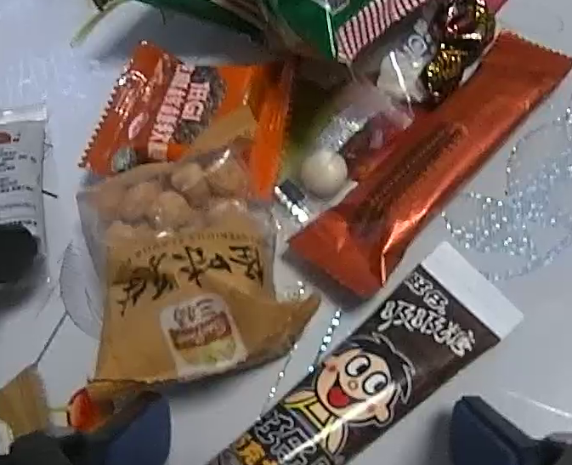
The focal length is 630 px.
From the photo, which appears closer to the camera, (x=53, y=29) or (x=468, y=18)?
(x=468, y=18)

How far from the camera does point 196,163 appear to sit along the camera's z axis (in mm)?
198

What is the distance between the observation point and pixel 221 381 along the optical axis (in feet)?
0.614

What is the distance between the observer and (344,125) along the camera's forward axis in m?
0.208

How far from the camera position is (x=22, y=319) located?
212 mm

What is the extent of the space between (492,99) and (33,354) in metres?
0.181

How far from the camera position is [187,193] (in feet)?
0.635

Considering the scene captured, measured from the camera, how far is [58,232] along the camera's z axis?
0.228 meters

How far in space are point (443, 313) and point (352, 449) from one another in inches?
1.88

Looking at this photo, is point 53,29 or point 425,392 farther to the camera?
point 53,29

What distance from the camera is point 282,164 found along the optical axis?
0.211 metres

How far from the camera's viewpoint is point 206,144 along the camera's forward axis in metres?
0.201

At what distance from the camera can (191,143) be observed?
8.11 inches

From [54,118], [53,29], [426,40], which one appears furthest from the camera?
[53,29]

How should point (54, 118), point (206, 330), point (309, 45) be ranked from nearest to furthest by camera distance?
point (206, 330) → point (309, 45) → point (54, 118)

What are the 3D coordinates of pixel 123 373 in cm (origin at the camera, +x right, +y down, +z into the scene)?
(-4.3, 3.7, 16.0)

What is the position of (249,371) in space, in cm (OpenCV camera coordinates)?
(-1.1, 4.2, 18.7)

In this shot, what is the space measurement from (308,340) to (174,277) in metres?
0.049

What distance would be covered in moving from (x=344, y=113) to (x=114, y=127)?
8.6 centimetres

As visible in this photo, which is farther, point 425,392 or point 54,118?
point 54,118

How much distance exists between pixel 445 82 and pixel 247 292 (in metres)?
0.109

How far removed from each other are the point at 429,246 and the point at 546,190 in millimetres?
46

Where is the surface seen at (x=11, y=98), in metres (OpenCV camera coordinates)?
(-0.130, -0.064, 0.274)
